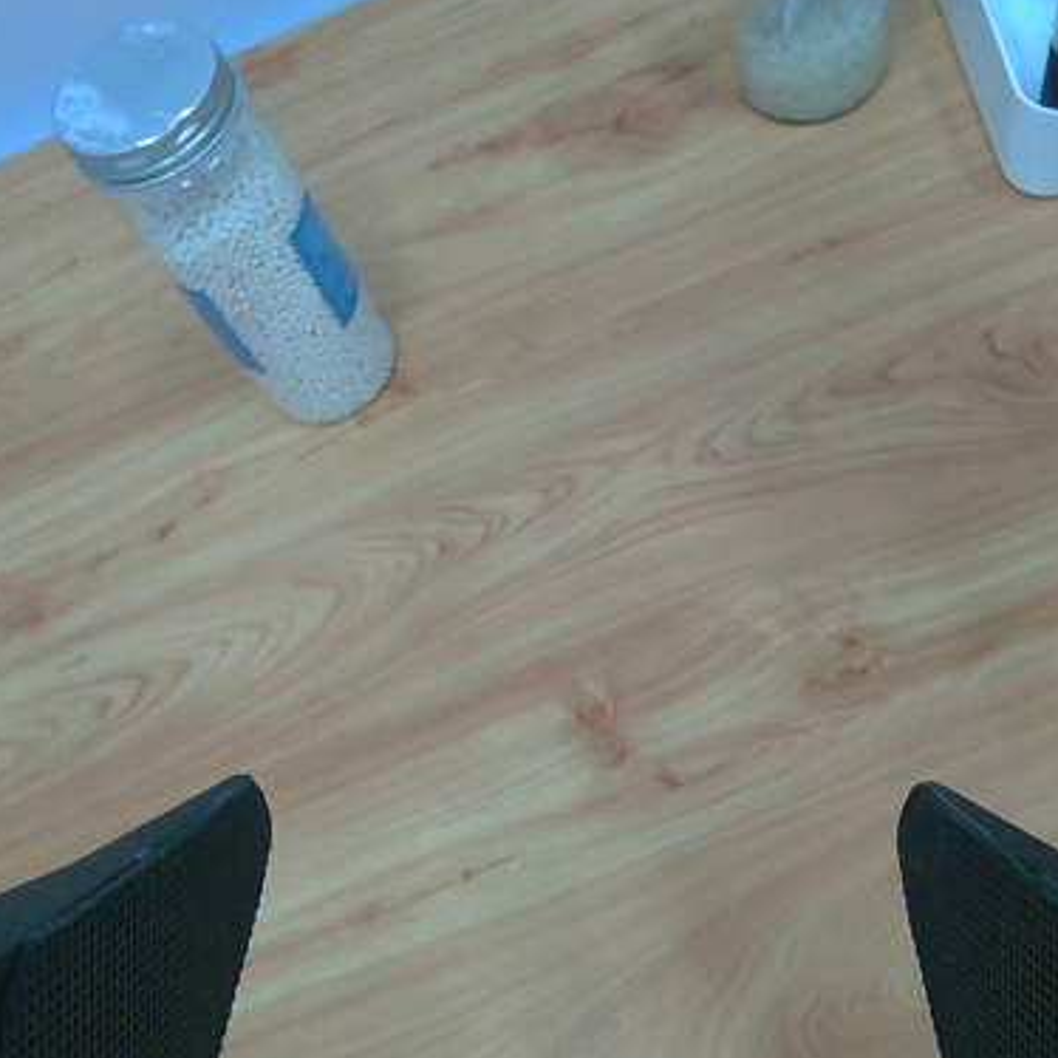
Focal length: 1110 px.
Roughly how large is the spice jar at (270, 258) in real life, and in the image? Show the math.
True size: about 15.4 cm
Opposite edges: (97, 44), (378, 391)
Size in the image = sqrt((378 - 97)^2 + (391 - 44)^2) = 447 px
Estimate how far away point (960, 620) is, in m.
0.376
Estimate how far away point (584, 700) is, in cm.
39.5
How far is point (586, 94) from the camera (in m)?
0.503
